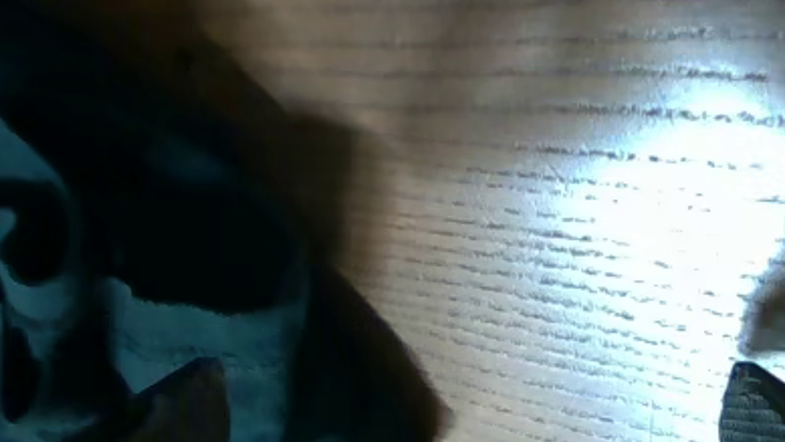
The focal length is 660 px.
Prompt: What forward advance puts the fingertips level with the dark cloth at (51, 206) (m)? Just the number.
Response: 0.033

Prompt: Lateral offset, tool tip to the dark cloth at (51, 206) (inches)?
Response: 3.0 to the left

